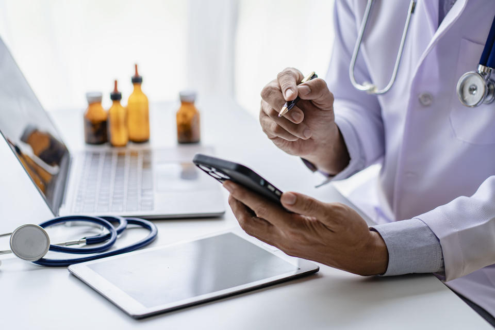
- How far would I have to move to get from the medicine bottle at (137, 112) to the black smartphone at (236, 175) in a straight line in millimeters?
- 617 millimetres
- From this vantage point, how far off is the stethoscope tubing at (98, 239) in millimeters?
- 923 millimetres
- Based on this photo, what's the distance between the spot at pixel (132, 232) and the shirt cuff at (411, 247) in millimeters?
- 345 millimetres
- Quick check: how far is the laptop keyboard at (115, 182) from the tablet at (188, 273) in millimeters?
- 340 millimetres
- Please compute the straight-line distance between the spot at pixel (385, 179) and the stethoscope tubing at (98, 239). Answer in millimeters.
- 473 millimetres
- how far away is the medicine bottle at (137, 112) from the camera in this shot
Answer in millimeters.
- 1349 millimetres
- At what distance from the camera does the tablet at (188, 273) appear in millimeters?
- 842 millimetres
